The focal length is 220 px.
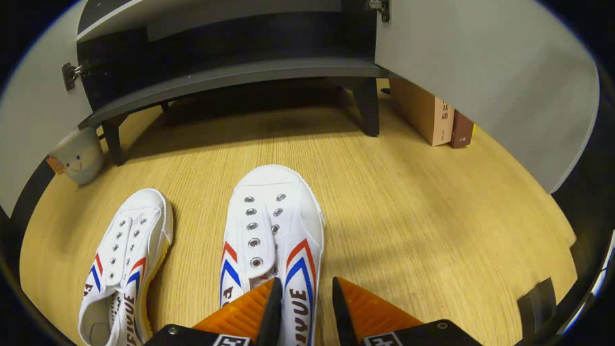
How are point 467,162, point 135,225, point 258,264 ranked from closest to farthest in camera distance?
point 258,264 < point 135,225 < point 467,162

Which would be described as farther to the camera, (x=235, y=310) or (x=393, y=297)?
(x=393, y=297)

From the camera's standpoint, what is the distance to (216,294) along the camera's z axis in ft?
0.623

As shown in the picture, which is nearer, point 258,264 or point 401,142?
point 258,264

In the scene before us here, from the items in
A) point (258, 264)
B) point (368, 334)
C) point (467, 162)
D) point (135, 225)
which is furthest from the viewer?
point (467, 162)

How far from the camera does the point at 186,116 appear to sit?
558 mm

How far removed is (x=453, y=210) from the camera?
0.263 meters

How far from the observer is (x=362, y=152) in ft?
1.218

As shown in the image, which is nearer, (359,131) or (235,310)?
(235,310)

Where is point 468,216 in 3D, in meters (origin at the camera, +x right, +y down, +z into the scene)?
(0.238, 0.069, 0.249)

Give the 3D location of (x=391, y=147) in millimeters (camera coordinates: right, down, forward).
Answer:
(157, -55, 382)

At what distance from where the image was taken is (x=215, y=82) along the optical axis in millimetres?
297

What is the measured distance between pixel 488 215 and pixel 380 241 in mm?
195

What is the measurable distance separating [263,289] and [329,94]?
59.1cm

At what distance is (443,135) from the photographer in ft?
1.198

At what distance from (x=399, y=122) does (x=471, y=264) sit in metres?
0.368

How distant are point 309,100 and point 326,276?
1.621 ft

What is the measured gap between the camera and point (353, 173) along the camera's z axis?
33.1 cm

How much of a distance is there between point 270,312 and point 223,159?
0.332m

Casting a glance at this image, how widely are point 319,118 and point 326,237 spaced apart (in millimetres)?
317

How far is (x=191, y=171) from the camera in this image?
35.6cm

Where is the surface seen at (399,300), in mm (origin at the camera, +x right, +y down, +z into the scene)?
(98, 151, 177)

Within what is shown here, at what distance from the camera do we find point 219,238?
0.251m
